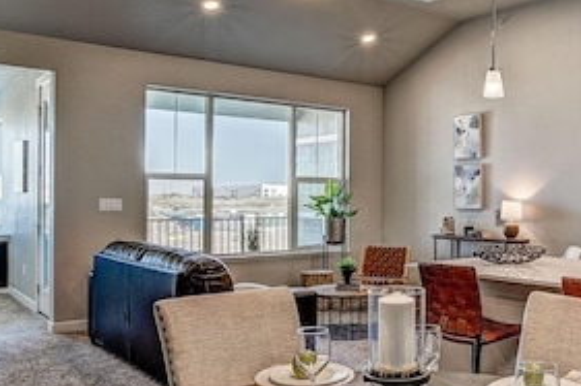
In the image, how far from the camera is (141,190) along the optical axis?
701cm

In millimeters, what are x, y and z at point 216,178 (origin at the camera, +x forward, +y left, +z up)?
(7629, 781, 158)

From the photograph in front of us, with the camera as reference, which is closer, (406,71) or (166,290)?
(166,290)

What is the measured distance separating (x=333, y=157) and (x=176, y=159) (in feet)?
6.85

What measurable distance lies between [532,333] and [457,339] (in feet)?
3.64

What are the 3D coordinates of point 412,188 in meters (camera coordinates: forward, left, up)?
(8.08, -1.58, 0.05)

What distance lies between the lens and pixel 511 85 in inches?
259

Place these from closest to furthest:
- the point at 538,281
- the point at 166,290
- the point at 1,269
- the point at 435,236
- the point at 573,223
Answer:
the point at 538,281
the point at 166,290
the point at 573,223
the point at 435,236
the point at 1,269

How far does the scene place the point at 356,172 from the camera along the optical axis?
8.45 meters

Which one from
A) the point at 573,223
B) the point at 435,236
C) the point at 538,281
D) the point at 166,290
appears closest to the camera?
the point at 538,281

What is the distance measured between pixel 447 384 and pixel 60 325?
538 cm

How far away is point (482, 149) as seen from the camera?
22.8 ft

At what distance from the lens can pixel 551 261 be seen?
380 centimetres

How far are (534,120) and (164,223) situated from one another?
4.08m

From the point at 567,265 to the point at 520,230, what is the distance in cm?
301

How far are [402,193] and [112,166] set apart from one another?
137 inches

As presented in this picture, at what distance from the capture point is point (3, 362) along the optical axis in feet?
17.9

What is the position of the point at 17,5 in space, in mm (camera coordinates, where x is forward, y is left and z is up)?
(6171, 2266, 1614)

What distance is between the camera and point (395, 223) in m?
8.33

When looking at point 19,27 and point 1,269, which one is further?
point 1,269

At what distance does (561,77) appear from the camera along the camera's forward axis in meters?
6.04

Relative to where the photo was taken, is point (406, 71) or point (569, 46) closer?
point (569, 46)

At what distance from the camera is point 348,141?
8.44m
